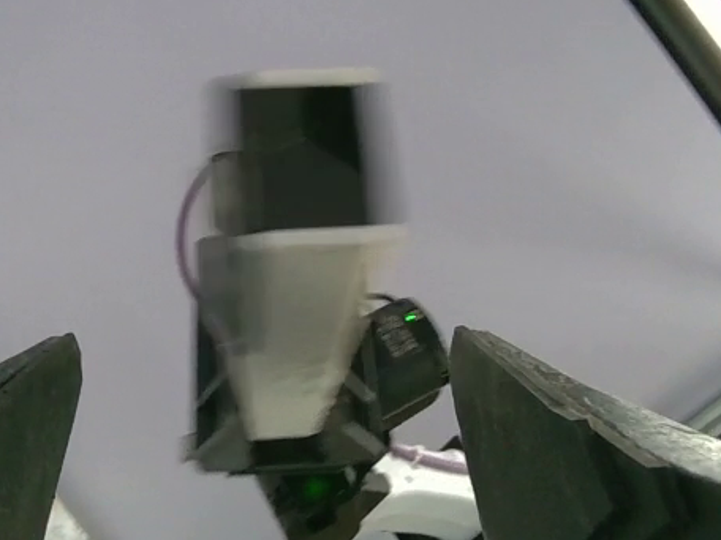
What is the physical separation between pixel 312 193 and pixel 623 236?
2.861 feet

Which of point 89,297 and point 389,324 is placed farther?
point 89,297

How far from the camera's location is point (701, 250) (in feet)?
2.990

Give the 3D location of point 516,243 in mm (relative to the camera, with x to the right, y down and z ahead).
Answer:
(193, -33, 887)

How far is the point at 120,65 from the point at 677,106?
70.7cm

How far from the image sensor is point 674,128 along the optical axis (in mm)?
903

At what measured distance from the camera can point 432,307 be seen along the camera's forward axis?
87.4 centimetres

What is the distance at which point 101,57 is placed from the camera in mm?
830

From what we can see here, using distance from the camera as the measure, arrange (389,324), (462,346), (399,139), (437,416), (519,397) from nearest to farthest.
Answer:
(519,397) → (462,346) → (389,324) → (437,416) → (399,139)

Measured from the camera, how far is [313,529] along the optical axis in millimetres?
387

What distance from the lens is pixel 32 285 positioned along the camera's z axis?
824mm

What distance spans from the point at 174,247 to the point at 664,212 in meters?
0.622

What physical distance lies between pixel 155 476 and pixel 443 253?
1.520 ft

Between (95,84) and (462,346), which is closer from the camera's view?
(462,346)

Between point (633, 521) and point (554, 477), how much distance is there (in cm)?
2.0

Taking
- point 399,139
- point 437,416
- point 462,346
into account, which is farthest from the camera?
point 399,139

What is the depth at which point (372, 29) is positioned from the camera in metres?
0.864

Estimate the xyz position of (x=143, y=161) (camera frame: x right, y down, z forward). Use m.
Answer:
(-0.278, -0.138, 0.840)

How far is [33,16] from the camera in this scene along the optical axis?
2.684ft

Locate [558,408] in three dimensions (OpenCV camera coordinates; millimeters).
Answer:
(28, 19, 100)

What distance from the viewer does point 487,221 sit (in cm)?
88.3

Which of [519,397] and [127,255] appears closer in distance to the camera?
[519,397]

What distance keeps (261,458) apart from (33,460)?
15.1 cm
